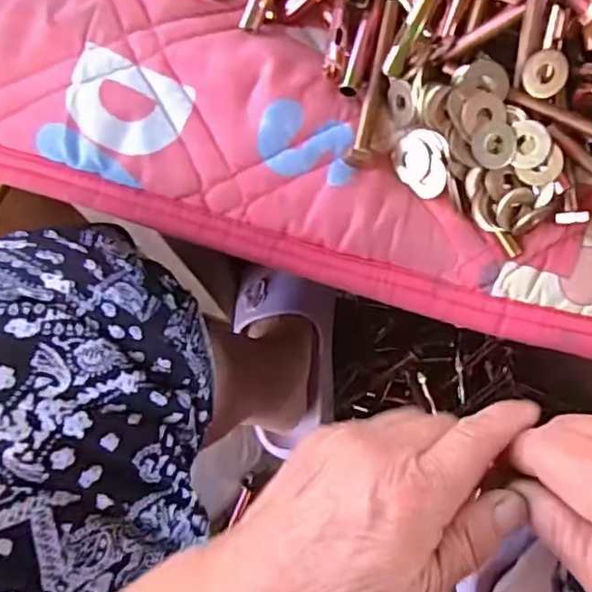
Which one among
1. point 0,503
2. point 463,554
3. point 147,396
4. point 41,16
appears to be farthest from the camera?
point 41,16

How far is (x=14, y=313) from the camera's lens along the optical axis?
0.283 metres

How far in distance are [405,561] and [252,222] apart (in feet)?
0.642

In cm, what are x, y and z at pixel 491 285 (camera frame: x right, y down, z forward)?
(10.6, -0.7, 32.5)

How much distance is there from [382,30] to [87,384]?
0.800 ft

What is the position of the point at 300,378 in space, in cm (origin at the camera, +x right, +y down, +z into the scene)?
(0.8, 7.8, 63.4)

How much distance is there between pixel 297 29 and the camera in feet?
1.214

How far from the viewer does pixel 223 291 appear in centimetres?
65.1

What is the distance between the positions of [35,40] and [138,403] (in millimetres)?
211

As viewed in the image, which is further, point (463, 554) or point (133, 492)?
point (133, 492)

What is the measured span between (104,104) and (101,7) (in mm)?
63

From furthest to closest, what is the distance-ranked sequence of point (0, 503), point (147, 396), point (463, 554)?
point (147, 396), point (0, 503), point (463, 554)

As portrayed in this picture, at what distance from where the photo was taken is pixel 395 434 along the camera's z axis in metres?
0.250

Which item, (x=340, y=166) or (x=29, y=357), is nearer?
(x=29, y=357)

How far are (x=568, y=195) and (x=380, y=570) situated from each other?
0.211 meters

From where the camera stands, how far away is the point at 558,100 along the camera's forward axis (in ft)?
1.024

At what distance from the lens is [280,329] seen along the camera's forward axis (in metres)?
0.616

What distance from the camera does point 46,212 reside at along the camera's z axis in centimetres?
46.6

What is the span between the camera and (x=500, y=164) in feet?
1.014

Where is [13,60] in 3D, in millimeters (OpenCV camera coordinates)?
(-155, -134, 359)

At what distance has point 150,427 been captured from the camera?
337mm

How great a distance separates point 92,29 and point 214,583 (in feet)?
0.965

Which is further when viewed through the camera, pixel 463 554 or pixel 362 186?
pixel 362 186
